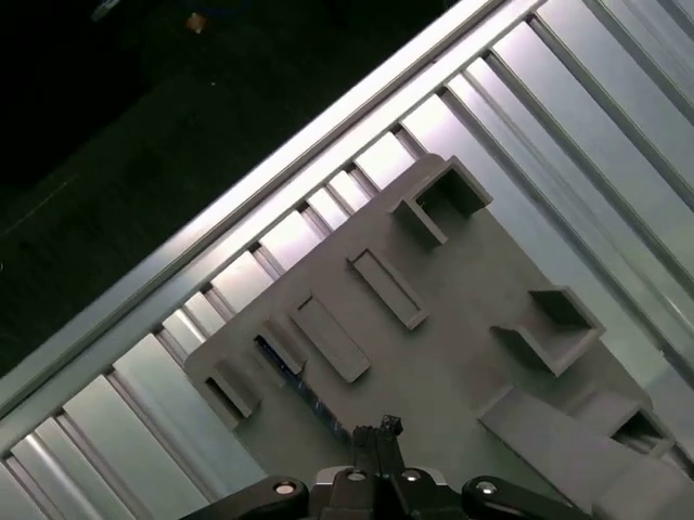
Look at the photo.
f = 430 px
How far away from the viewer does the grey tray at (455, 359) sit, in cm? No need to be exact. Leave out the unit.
26
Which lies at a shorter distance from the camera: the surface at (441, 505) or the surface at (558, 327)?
surface at (441, 505)
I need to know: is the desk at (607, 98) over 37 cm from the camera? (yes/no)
no
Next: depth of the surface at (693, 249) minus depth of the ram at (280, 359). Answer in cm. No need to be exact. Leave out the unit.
4
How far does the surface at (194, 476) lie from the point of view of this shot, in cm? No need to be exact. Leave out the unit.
26
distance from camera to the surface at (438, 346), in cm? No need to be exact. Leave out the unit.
26
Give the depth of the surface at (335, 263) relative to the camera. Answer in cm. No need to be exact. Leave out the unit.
26
